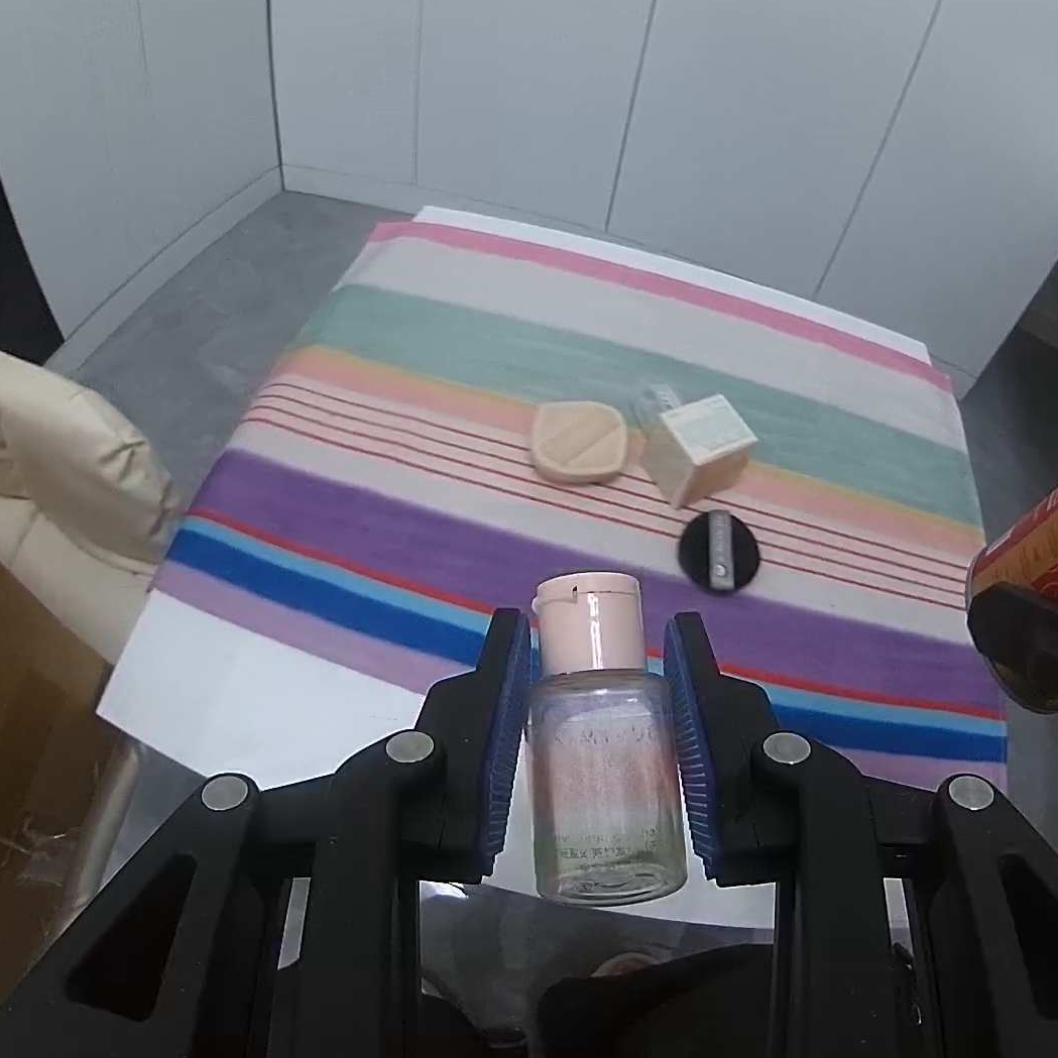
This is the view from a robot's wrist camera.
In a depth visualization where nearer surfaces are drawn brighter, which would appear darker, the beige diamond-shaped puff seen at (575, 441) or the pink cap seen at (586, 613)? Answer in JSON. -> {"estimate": "the beige diamond-shaped puff"}
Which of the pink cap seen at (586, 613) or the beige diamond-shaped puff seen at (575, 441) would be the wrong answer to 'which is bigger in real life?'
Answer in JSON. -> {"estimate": "the pink cap"}
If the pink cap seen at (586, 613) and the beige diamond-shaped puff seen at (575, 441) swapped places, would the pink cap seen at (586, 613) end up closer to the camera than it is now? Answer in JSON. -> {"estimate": "no"}
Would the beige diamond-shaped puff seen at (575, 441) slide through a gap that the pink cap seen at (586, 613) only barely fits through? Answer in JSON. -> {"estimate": "no"}
